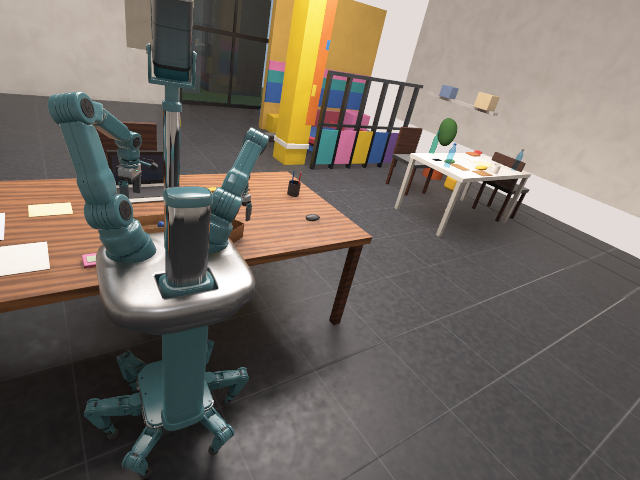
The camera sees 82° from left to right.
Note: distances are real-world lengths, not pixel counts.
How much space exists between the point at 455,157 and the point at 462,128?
5.397 metres

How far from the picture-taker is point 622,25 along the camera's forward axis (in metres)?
6.691

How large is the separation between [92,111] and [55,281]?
2.452ft

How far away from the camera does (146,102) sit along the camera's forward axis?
6.964 metres

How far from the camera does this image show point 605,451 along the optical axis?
2.182 metres

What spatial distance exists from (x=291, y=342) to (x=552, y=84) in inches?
326.24

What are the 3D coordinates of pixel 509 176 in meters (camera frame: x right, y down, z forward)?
(2.320, -0.778, 4.533)

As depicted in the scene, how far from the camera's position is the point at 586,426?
231.7 cm

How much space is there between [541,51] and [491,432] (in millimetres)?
8459

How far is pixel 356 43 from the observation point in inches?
283.76

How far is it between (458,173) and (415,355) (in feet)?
7.759

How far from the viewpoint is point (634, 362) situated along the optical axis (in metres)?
2.990

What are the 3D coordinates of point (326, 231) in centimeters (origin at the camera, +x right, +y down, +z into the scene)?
(4.0, -5.3, 228.7)

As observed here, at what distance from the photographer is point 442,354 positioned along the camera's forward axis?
2.625m

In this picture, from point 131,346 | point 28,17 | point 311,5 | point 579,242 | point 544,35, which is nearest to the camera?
point 131,346

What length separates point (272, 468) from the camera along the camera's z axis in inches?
68.03

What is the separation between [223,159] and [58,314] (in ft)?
10.908

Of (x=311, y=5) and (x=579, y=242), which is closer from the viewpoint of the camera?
(x=311, y=5)

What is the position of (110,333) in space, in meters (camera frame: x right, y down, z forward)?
(-1.252, 0.559, 2.213)

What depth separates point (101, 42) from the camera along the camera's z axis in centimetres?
614.6

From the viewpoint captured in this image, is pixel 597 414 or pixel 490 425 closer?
pixel 490 425

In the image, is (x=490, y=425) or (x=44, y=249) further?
(x=490, y=425)

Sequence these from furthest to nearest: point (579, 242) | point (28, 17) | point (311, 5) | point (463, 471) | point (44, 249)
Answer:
point (28, 17), point (579, 242), point (311, 5), point (463, 471), point (44, 249)
